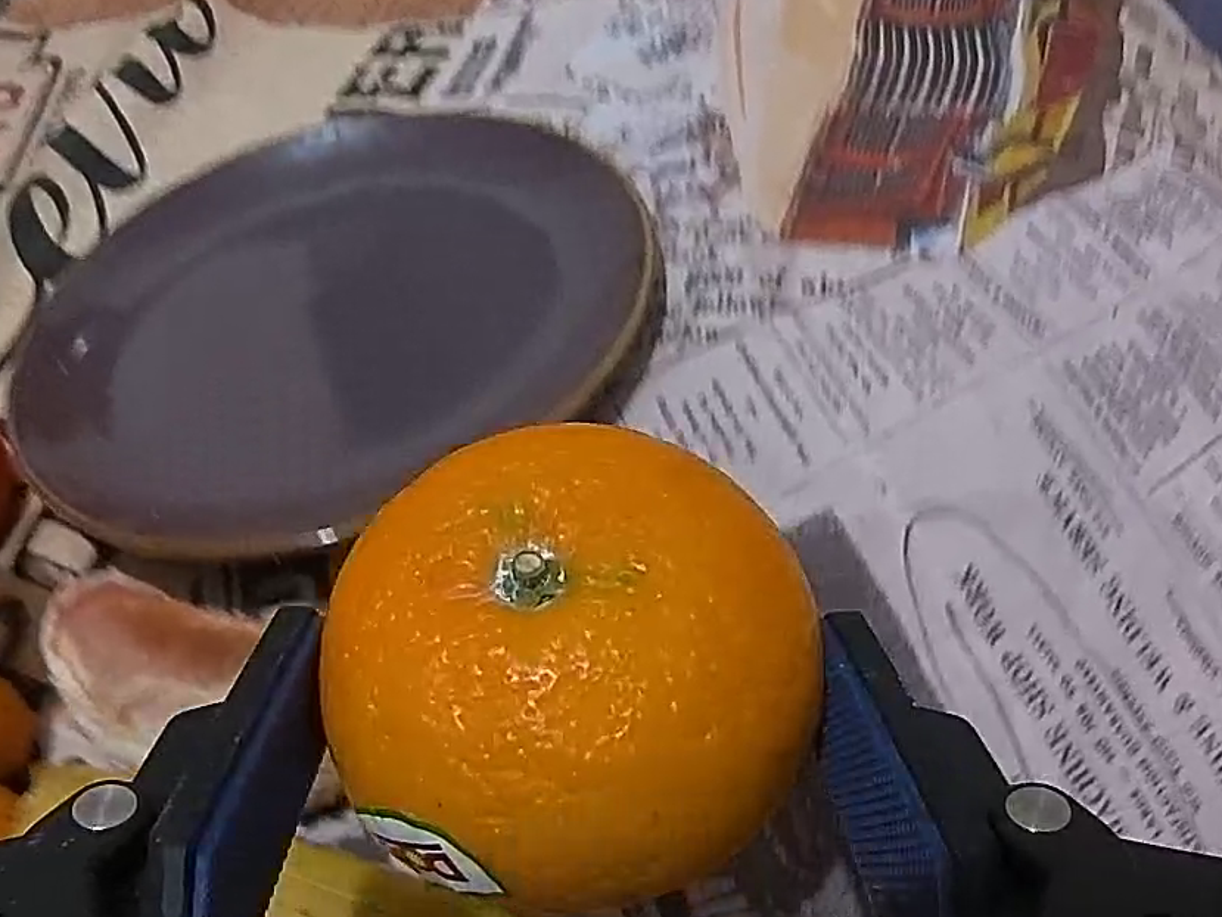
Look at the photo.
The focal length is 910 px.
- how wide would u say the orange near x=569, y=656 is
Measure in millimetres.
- The orange near x=569, y=656 has a width of 56mm.
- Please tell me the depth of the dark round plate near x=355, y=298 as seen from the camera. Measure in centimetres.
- Relative to the camera, the dark round plate near x=355, y=298 sits at a depth of 27.2cm.
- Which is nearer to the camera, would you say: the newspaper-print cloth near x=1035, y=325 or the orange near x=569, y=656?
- Looking at the newspaper-print cloth near x=1035, y=325 and the orange near x=569, y=656, what sits nearer the lens is the orange.
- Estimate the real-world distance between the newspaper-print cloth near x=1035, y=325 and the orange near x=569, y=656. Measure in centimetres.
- The segment joining the newspaper-print cloth near x=1035, y=325 and the orange near x=569, y=656 has a length of 18.1cm.
